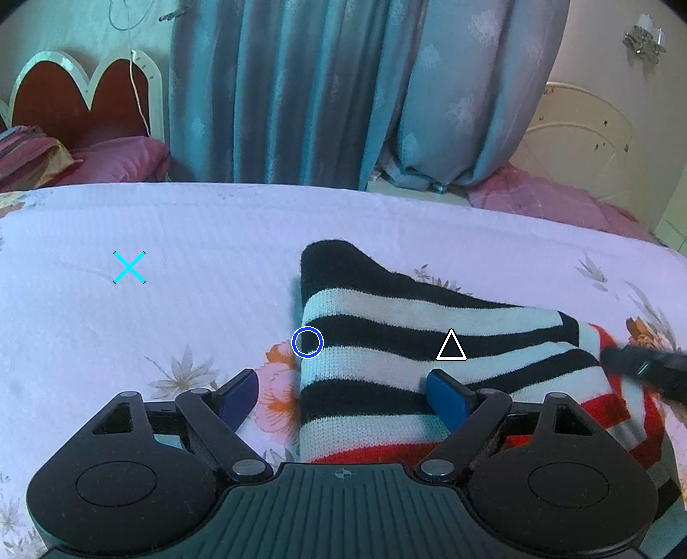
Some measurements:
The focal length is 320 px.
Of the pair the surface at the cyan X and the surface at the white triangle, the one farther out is the surface at the cyan X.
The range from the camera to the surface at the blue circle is fourteen centimetres.
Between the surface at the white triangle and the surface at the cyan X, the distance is twenty-two centimetres.
